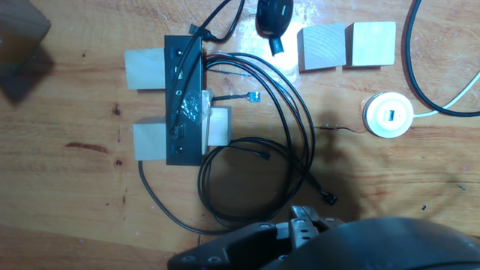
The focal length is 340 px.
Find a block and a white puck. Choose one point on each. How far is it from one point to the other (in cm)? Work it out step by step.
Block: pixel (320, 38), depth ≈ 40.0 cm
White puck: pixel (388, 108), depth ≈ 43.8 cm
Gap across the image ≈ 12.4 cm
Depth gap = 43.8 − 40.0 = 3.8 cm
Distance = √(gap across the image² + depth gap²) = √(12.4² + 3.8²) = 13.0 cm
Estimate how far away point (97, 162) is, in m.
0.488
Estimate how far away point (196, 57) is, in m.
0.379
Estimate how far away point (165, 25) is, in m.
0.453
